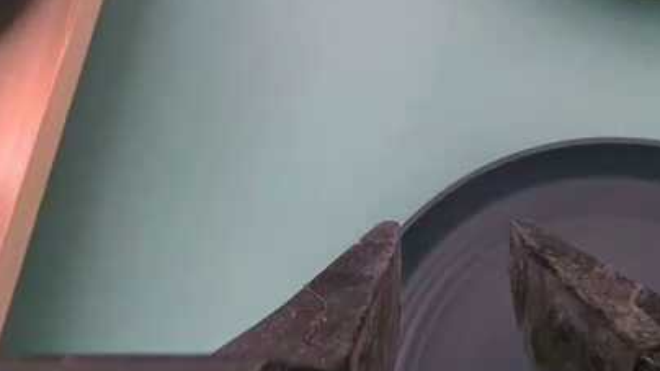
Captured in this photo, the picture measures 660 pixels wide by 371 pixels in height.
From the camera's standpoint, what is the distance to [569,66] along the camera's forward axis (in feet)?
0.732

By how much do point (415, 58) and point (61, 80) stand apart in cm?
15.9

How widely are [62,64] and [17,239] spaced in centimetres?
7.8

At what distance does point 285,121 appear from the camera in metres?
0.258

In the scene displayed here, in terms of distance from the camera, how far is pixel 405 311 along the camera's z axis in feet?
0.669

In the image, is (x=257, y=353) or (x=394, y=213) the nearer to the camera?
(x=257, y=353)

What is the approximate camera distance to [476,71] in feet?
0.776

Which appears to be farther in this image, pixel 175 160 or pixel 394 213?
pixel 175 160

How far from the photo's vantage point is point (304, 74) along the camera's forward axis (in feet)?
0.868

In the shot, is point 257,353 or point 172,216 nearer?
point 257,353

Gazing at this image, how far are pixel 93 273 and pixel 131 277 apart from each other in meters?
0.019

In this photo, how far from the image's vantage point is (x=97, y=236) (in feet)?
0.872

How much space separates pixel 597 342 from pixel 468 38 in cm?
20.3

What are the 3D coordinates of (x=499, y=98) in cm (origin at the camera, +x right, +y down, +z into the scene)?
(7.6, -3.9, 22.8)

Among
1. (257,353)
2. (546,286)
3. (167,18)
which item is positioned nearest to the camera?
(257,353)

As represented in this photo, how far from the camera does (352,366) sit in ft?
0.206

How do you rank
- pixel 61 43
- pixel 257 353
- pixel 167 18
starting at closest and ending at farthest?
pixel 257 353 → pixel 61 43 → pixel 167 18

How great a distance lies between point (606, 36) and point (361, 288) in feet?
0.681

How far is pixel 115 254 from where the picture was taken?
0.260 meters

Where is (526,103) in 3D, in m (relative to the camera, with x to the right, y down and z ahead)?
(0.087, -0.036, 0.223)

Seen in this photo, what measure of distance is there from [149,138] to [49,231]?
0.207 feet

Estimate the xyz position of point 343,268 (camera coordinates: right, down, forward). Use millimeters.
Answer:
(3, 13, 83)

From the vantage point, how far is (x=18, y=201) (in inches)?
9.09
